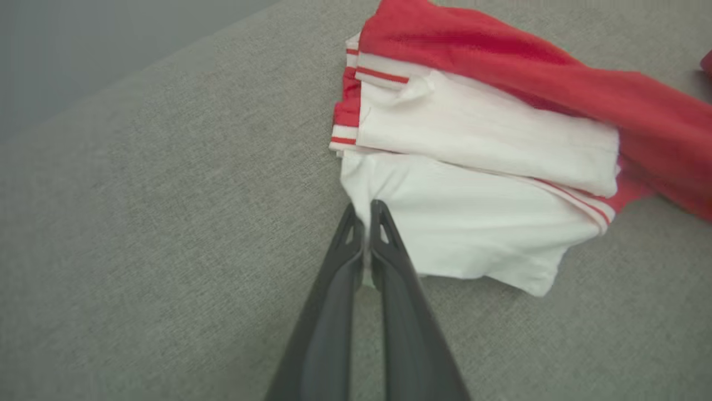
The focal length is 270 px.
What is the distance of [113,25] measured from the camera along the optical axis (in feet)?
1.126

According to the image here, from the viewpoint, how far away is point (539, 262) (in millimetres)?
133

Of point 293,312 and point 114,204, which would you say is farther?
point 114,204

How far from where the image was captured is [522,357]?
135mm

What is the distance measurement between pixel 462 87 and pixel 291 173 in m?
0.114

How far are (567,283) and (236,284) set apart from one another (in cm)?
18.2

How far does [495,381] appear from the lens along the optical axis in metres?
0.132

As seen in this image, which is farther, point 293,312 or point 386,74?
point 386,74

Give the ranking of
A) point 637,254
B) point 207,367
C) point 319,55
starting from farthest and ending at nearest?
point 319,55, point 637,254, point 207,367

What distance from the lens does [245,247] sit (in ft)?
0.495

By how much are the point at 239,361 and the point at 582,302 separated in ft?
0.605

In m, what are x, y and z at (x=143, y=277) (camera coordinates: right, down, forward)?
(-0.116, 0.047, 0.145)

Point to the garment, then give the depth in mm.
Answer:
[479,222], 131 mm

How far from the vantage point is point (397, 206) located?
12.3 cm

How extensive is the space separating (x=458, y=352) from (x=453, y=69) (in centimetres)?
15.4

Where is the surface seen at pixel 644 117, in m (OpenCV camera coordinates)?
(0.145, -0.037, 0.129)

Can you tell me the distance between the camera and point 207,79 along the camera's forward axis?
0.663 ft

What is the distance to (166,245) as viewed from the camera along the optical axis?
0.151 m
